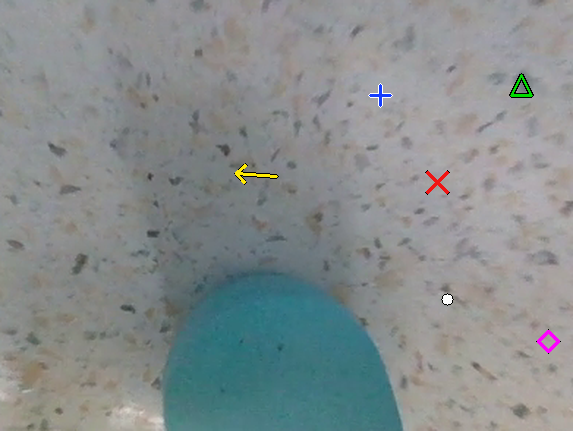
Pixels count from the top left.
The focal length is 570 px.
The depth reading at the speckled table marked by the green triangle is 12.0 cm.
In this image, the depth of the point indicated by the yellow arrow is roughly 11.3 cm.
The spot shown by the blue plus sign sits 11.6 cm from the camera.
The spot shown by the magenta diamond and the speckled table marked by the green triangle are 5.8 cm apart.
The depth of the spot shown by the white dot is 12.4 cm.
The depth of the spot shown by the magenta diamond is 12.9 cm.
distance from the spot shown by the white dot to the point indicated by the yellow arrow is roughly 5.3 cm
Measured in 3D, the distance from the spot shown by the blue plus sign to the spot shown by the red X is 2.2 cm.
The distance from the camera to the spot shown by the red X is 12.0 cm.
